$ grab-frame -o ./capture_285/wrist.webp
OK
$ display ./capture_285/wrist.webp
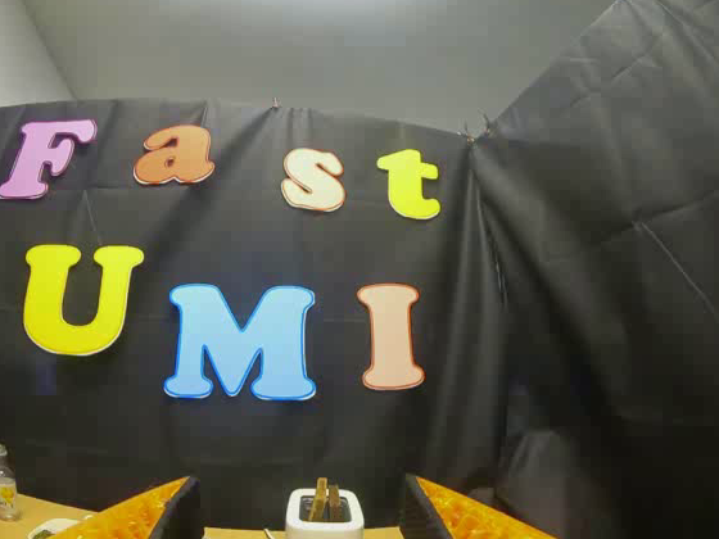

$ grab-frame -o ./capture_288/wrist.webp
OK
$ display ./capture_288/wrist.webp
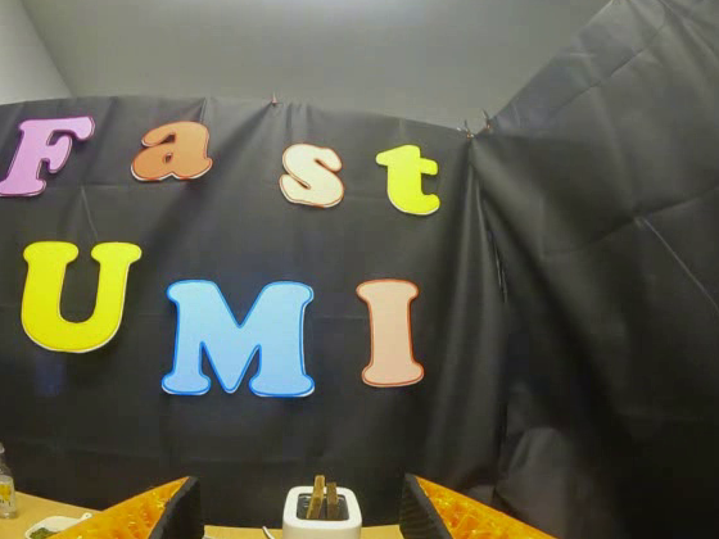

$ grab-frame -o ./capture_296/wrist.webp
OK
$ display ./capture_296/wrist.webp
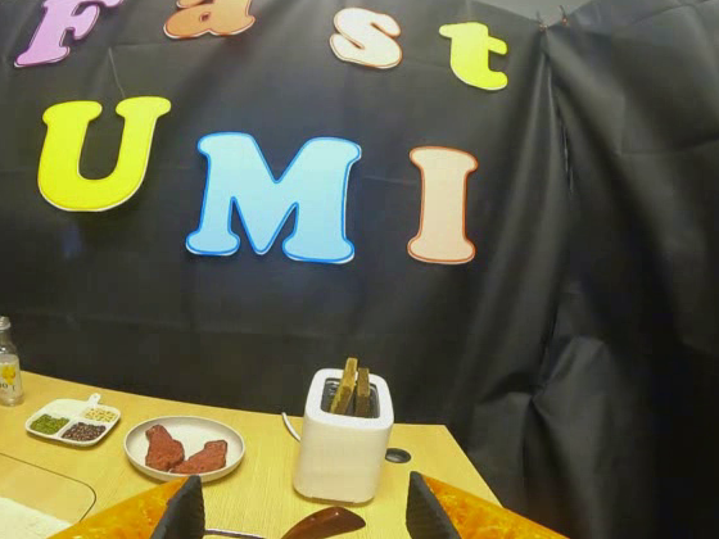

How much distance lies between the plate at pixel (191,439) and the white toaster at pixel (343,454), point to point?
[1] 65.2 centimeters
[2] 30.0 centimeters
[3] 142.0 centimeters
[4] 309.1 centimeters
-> 2
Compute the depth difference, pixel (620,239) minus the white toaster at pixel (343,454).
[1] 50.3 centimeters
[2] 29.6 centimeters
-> 2
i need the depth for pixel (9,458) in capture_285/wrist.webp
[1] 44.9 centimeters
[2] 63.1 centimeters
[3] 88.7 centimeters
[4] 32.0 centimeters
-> 2
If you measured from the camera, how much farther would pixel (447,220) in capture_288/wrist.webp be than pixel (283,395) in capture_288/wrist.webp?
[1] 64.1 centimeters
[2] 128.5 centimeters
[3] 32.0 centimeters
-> 3
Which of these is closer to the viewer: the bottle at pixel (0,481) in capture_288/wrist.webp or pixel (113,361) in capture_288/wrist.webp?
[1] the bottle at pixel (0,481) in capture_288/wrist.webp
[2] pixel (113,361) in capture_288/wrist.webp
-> 1
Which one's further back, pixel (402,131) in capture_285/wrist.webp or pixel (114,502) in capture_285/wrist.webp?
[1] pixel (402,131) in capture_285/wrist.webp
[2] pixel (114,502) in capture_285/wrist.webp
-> 1
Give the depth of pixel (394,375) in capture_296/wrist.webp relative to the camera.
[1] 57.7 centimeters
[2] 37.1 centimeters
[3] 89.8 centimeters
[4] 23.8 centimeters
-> 3
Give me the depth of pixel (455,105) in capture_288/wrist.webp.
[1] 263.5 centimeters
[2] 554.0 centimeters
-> 1
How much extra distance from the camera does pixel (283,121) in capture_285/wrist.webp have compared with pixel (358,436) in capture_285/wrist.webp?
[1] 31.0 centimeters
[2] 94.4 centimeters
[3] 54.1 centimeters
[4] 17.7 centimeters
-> 1
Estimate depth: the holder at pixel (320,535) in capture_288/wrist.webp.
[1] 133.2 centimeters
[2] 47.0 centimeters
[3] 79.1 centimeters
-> 2
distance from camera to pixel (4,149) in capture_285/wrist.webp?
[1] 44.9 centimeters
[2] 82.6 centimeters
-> 2
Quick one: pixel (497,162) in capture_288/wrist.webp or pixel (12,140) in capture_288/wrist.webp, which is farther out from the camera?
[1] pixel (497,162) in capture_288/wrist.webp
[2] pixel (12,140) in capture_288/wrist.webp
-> 1
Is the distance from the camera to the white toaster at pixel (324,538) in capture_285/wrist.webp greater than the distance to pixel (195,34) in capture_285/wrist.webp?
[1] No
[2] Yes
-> 1
